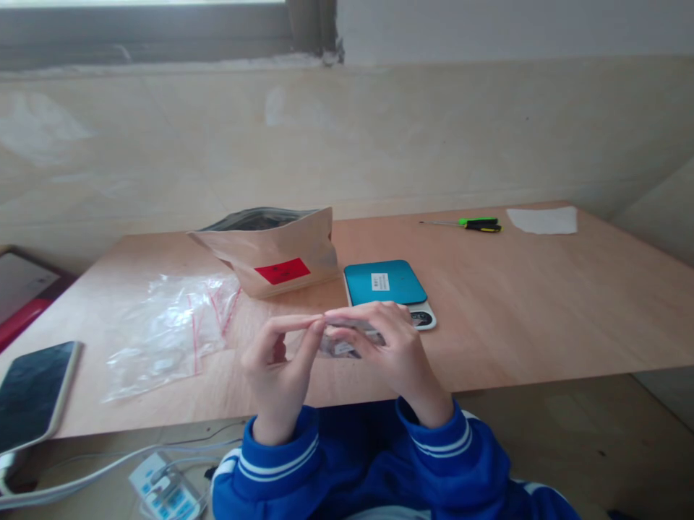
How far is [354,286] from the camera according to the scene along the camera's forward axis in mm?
413

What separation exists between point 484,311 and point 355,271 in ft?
0.79

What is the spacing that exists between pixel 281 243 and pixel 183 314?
25.4 cm

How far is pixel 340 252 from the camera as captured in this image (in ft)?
1.74

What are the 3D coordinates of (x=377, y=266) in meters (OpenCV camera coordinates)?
(0.059, 0.017, 0.446)

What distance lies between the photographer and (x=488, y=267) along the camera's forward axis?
46.8cm

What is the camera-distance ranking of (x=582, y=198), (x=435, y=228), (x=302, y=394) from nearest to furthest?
(x=302, y=394), (x=435, y=228), (x=582, y=198)

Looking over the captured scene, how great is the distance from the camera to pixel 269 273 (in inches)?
13.18

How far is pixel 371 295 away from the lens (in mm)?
392

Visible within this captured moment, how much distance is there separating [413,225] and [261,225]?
403 mm

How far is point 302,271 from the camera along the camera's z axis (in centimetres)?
37.3

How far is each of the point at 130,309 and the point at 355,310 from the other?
404 millimetres

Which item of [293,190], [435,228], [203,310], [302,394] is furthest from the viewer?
[435,228]

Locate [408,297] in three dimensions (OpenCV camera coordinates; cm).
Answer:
(10.3, 8.3, 38.5)

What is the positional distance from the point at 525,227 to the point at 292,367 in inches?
25.67

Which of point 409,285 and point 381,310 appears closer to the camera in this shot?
point 381,310

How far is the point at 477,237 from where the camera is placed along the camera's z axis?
543 mm

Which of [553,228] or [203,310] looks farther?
[553,228]

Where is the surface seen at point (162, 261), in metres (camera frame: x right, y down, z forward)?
(-0.419, 0.006, 0.532)

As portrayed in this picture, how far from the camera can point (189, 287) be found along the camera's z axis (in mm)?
420

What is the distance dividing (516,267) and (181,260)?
0.73 m

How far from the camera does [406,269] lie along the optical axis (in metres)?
0.43

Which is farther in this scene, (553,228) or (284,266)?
(553,228)
